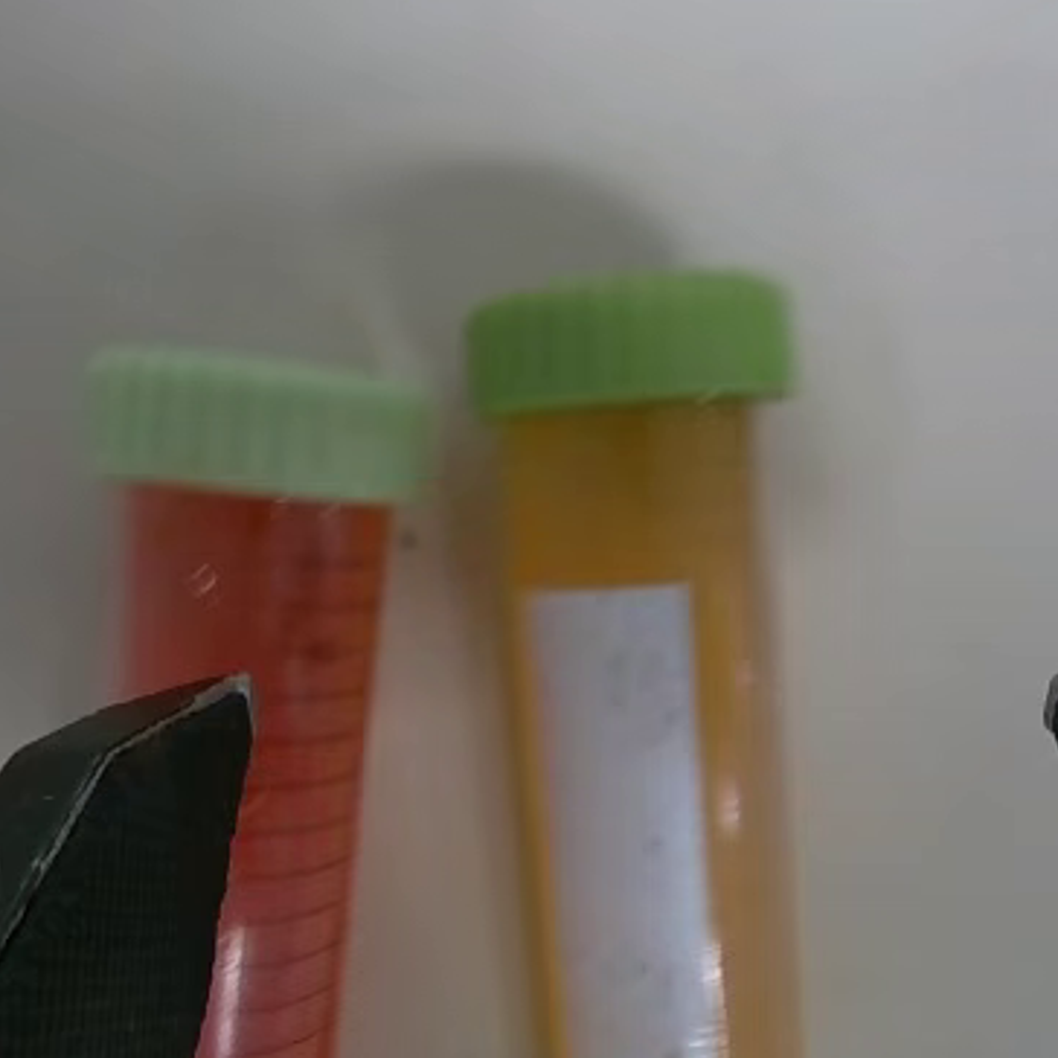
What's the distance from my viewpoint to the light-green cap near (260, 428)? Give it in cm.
11.4 cm

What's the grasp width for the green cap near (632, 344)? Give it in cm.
1.3 cm

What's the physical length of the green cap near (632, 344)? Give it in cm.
3.4 cm

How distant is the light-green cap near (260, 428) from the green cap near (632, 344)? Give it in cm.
3.8 cm

